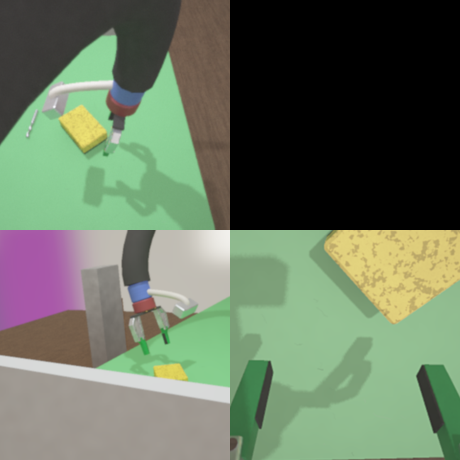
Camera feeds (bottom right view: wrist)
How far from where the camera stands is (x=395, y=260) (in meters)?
0.122

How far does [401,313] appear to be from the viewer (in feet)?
0.459

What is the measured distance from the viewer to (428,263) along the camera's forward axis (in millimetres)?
124

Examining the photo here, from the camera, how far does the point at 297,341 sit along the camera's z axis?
18.5 centimetres

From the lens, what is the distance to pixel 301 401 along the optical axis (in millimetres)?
223

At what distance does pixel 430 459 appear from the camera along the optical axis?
176.9cm

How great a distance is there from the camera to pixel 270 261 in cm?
14.9
